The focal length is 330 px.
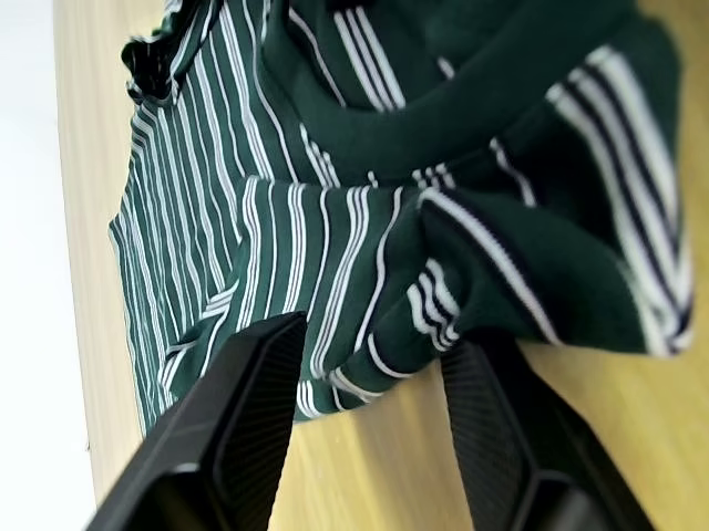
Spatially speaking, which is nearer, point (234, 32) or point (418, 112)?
point (418, 112)

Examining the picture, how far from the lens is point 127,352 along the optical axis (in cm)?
31.9

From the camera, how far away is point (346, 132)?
0.107 metres

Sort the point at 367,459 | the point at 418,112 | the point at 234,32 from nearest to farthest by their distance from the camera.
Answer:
the point at 418,112
the point at 367,459
the point at 234,32

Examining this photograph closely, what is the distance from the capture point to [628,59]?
0.208 feet

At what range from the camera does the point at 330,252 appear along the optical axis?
0.115 m

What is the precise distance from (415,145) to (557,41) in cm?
3.5

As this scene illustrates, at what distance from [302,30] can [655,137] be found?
0.123 meters

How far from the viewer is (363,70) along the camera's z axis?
0.353ft

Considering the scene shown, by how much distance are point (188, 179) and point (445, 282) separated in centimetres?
21.4

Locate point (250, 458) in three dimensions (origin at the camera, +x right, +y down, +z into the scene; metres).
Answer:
(-0.020, 0.032, 0.062)

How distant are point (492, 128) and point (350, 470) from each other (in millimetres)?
123

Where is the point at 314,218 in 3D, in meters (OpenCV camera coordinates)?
(-0.016, -0.025, 0.122)

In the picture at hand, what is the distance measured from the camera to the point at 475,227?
0.075 m

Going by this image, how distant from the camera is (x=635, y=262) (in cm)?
6.2

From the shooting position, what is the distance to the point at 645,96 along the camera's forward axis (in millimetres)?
63

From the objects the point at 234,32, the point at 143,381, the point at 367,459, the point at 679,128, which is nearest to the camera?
the point at 679,128

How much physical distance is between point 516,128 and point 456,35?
1.34 inches

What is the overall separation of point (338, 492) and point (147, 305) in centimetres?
24.2

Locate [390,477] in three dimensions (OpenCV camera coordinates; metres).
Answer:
(0.011, 0.065, 0.115)

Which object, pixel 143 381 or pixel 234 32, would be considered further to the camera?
pixel 143 381

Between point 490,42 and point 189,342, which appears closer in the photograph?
point 490,42

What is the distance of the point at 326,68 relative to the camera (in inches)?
4.69
